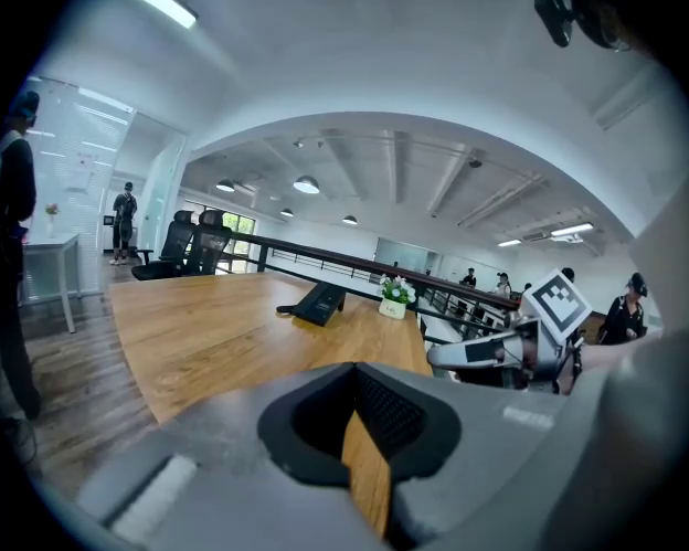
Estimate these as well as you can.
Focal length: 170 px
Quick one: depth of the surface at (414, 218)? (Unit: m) 5.11
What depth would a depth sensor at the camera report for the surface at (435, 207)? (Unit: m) 4.54
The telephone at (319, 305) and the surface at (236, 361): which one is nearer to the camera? surface at (236, 361)
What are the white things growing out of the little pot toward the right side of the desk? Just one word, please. Flowers
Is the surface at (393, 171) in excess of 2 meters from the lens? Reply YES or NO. YES
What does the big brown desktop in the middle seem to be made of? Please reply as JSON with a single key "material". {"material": "wood"}
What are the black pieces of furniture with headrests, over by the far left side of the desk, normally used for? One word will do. Sitting
